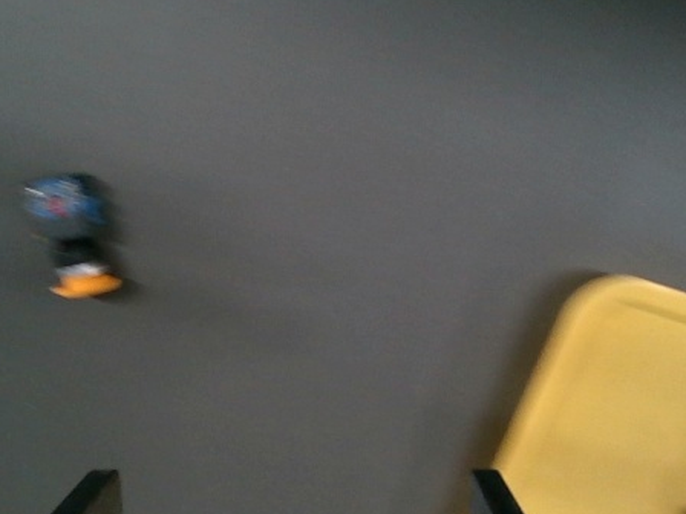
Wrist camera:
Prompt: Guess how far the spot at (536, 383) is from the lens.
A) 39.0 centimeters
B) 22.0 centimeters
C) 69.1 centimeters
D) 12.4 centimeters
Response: A

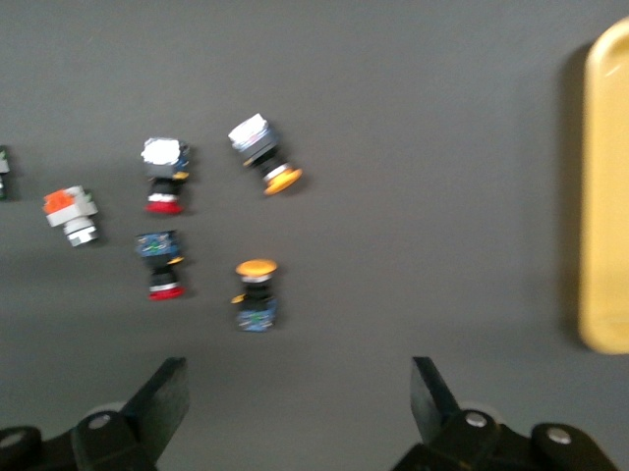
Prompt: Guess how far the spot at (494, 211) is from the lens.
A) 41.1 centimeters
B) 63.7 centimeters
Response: A

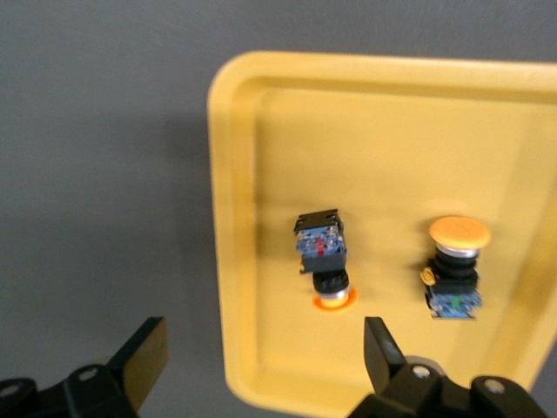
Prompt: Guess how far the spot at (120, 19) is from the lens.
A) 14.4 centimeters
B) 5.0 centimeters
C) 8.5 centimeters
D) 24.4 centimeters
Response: D

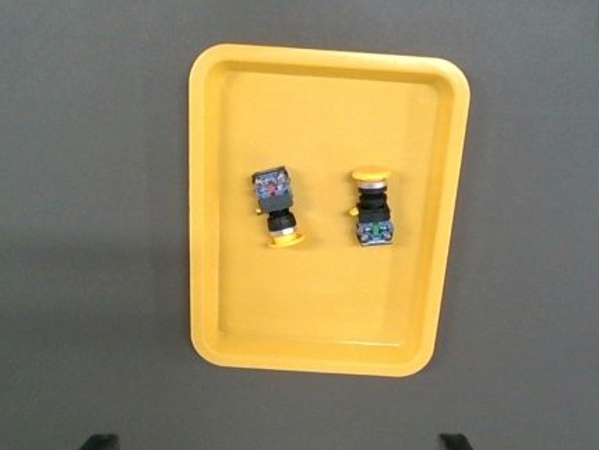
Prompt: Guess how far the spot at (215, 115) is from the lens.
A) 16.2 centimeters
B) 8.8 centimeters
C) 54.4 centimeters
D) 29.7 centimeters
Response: C

